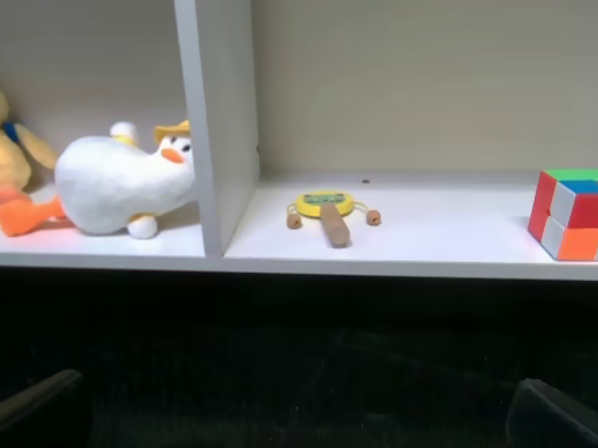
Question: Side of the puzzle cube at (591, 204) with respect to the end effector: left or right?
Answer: Horizontally, the puzzle cube at (591, 204) is offset from the gripper to the right.

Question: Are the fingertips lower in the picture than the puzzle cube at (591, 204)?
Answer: Yes.

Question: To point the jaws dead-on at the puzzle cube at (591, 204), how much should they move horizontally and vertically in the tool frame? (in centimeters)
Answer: The sideways and vertical offset from the gripper's axis to the puzzle cube at (591, 204) is 18.8 centimetres right and 3.8 centimetres down.

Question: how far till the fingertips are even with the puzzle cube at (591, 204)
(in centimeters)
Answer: Ignoring sideways offset, the puzzle cube at (591, 204) is ahead of the fingertips along the gripper's pointing direction by 19.8 centimetres.

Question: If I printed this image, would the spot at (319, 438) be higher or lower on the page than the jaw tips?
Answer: The spot at (319, 438) is lower in the image.

